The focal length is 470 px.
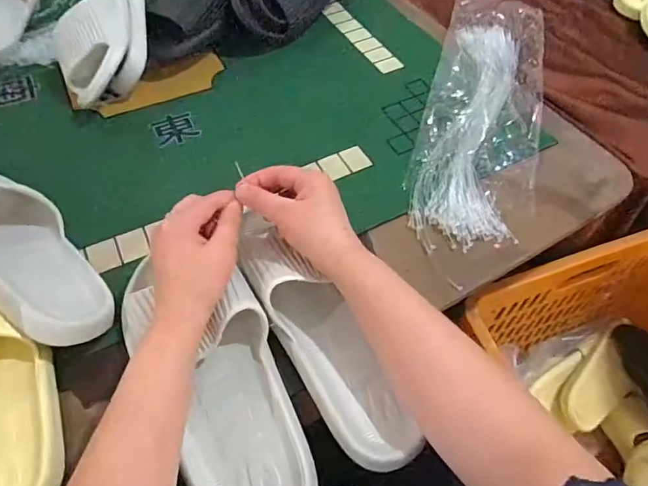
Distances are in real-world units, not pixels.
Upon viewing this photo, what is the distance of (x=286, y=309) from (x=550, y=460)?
250 mm

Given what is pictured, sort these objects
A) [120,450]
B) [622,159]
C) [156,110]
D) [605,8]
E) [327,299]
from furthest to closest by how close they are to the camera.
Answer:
1. [605,8]
2. [156,110]
3. [622,159]
4. [327,299]
5. [120,450]

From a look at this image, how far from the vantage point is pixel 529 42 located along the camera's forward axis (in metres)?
0.744

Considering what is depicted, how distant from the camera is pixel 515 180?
22.54 inches

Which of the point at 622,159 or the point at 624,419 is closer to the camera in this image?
the point at 622,159

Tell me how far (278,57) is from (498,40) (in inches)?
13.98

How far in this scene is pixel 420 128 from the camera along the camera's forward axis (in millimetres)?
632

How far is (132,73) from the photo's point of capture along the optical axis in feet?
2.149

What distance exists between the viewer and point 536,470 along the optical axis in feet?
1.093

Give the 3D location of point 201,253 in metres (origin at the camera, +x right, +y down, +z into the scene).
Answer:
(-0.105, 0.007, 0.413)

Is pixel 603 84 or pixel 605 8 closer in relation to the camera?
pixel 603 84

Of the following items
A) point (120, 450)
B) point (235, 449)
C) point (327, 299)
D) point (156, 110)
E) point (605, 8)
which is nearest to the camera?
point (120, 450)

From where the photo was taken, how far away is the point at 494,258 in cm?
51.9

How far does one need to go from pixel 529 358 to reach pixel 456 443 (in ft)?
2.084

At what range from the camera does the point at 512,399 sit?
360mm

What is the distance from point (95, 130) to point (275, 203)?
36.5cm

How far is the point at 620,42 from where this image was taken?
79.7 cm

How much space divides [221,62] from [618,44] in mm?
693

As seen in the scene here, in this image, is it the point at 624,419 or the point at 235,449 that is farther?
the point at 624,419

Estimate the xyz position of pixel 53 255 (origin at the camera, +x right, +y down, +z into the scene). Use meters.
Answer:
(-0.279, 0.011, 0.505)

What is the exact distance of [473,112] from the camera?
627mm

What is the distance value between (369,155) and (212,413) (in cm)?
36.6

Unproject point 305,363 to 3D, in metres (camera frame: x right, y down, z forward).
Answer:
(-0.016, 0.105, 0.432)
